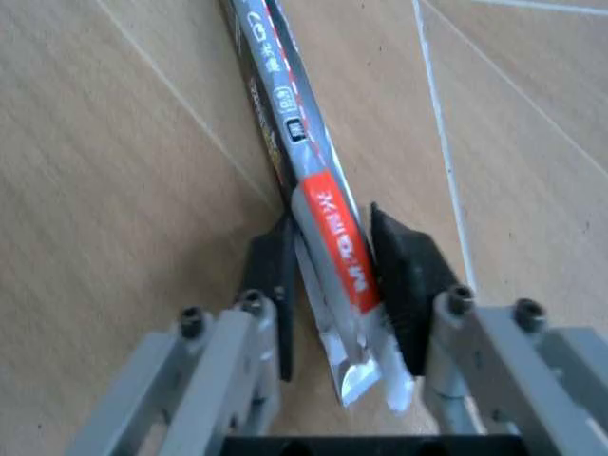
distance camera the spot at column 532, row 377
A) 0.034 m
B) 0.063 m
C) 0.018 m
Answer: B)
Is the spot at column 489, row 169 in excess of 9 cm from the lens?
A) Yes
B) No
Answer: A)
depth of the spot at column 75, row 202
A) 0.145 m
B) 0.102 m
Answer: A)
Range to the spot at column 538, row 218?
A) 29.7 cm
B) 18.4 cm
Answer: B)
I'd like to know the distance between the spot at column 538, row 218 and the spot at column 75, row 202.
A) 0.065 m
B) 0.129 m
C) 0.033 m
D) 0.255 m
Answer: D)
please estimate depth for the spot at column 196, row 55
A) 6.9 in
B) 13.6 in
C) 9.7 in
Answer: A)
